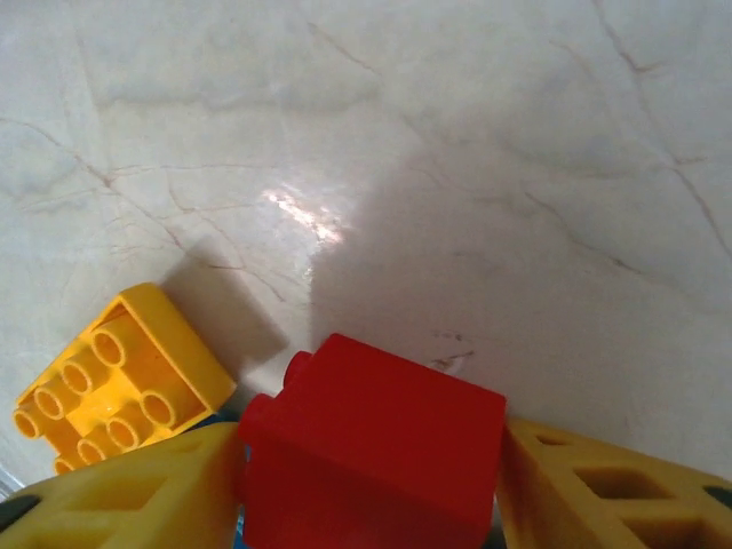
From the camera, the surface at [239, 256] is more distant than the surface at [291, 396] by 2cm.
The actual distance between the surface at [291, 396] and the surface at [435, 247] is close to 4cm.
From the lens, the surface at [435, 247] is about 8cm away.
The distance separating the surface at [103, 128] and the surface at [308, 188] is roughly 5cm.
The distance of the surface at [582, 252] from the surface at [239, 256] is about 7cm.
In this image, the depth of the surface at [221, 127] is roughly 9cm.
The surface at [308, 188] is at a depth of 9cm.
